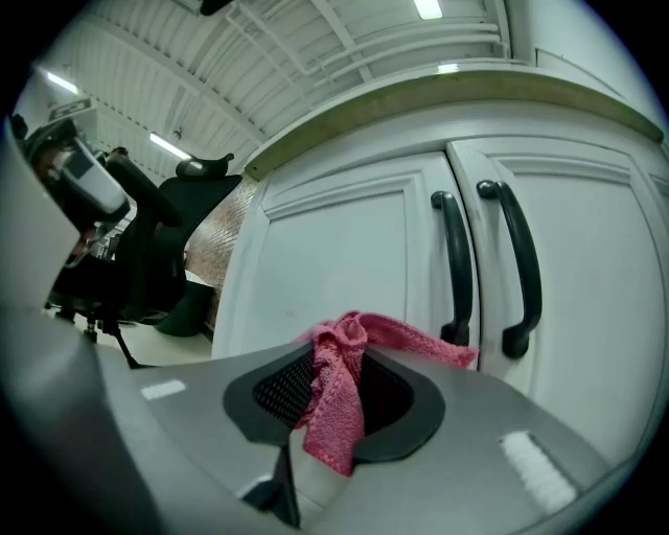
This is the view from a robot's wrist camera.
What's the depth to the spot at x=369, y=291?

0.117 m.

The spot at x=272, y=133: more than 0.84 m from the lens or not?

Yes.

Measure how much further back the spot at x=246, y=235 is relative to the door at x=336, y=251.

0.107 m.

